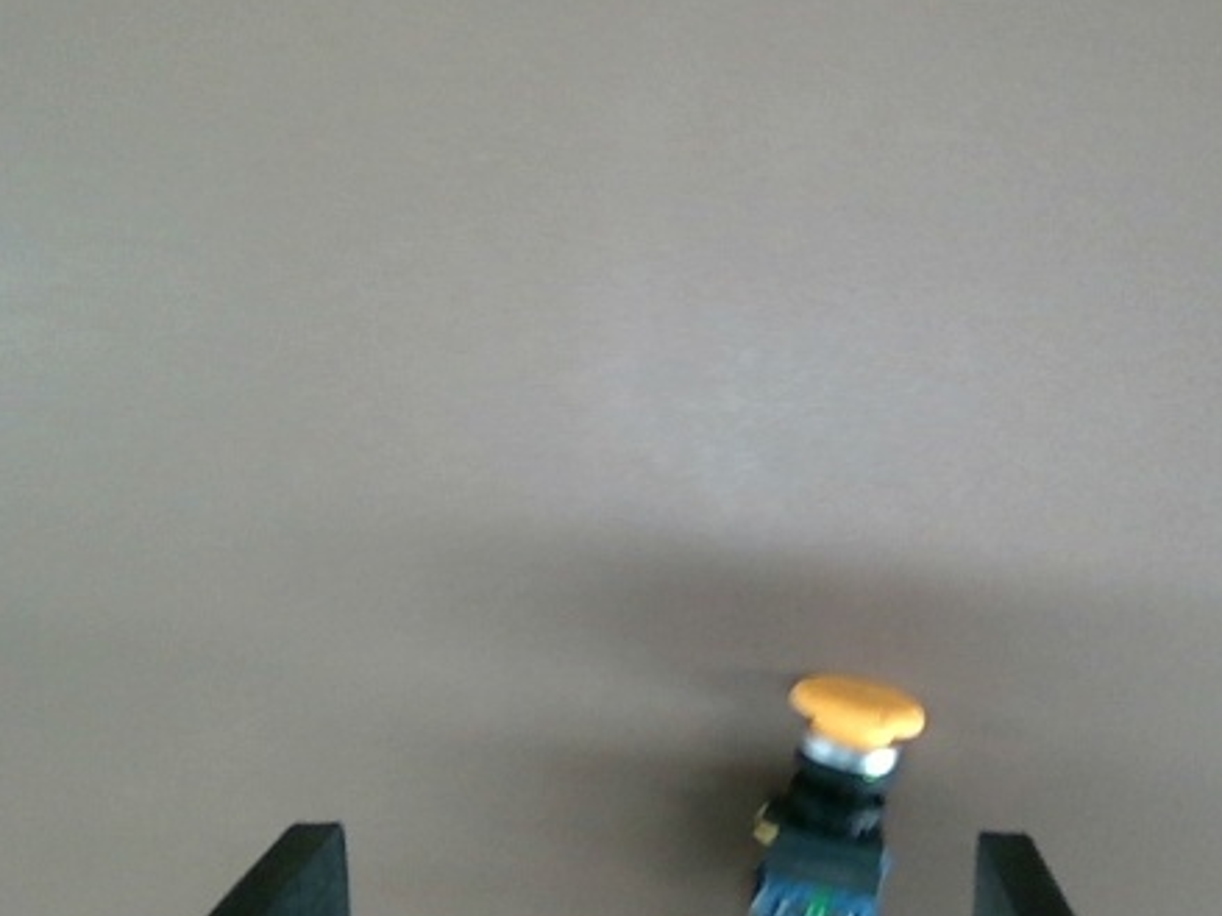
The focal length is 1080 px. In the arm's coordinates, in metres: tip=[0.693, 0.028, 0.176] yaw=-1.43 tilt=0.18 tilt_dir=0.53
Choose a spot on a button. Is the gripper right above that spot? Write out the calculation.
Button: pixel (830, 858)
Where the gripper would land: (739, 686)
Error right in the picture ≈ 0.026 m
Error up in the picture ≈ -0.043 m
Picture right, in the arm's axes = (cos(yaw), sin(yaw)) = (cos(-1.43), sin(-1.43)) = (0.140, -0.990)
Picture up, in the arm's axes = (-sin(yaw), cos(yaw)) = (0.990, 0.140)
Move = error right × picture right + error up × picture up = 0.026 × (0.140, -0.990) + (-0.043) × (0.990, 0.140) = (-0.039, -0.032) m
Target = tip + move = (0.693, 0.028) + (-0.039, -0.032) = (0.654, -0.004) m
Length of the move = √((-0.039)² + (-0.032)²) = 0.050 m
Lined up (within 0.02 m)? 0.050 ≥ 0.02, so no
